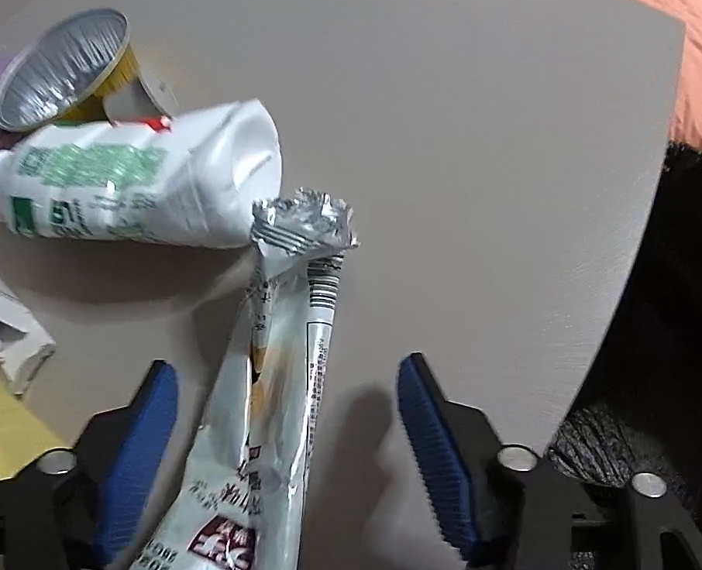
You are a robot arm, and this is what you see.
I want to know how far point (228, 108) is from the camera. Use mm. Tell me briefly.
About 146 millimetres.
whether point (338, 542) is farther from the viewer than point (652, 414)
nope
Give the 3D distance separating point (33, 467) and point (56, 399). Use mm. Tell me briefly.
About 91 millimetres.
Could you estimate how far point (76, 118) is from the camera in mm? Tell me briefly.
Approximately 168 millimetres.
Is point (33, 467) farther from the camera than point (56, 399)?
nope
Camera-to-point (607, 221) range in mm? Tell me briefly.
Looks like 148 millimetres.
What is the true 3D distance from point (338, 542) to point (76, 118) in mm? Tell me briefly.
About 188 millimetres apart.
